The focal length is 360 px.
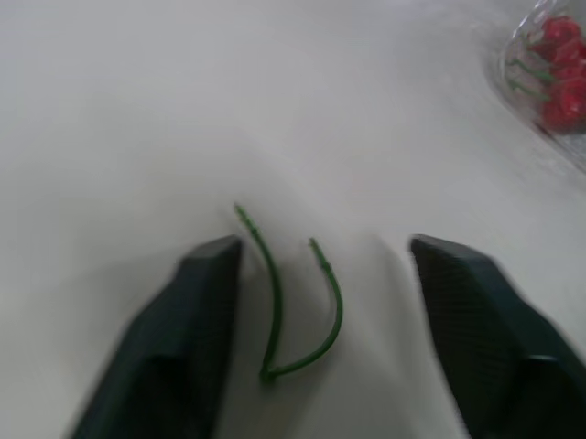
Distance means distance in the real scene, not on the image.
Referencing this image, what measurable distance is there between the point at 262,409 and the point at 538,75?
24.2cm

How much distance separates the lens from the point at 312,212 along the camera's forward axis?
11.5 cm

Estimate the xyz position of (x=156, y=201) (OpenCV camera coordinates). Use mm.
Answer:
(-41, -5, 106)

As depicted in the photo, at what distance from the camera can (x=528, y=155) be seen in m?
0.180

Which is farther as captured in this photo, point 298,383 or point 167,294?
point 298,383

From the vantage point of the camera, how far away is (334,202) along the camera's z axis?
0.120m

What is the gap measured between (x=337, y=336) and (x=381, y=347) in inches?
0.48

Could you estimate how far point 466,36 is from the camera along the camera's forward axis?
230mm

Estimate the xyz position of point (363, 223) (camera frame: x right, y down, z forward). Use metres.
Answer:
(0.022, 0.002, 0.118)

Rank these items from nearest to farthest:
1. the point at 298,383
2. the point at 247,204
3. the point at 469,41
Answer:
the point at 298,383 → the point at 247,204 → the point at 469,41

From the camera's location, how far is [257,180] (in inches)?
4.57

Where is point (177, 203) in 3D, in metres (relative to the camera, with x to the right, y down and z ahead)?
(-0.035, -0.005, 0.108)

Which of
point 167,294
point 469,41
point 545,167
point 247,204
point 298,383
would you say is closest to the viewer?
point 167,294

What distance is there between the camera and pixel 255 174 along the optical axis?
0.384 ft

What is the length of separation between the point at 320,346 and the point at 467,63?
19.7 cm

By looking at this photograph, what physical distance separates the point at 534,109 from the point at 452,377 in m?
0.194

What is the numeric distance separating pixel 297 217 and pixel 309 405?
2.08 inches

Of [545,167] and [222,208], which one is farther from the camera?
[545,167]

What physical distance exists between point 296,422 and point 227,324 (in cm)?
2.8

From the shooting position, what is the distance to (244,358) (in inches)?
3.50

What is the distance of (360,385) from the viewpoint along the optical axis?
9.2cm

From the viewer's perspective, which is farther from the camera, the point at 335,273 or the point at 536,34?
the point at 536,34

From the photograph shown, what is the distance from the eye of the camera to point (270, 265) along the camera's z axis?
10.4cm
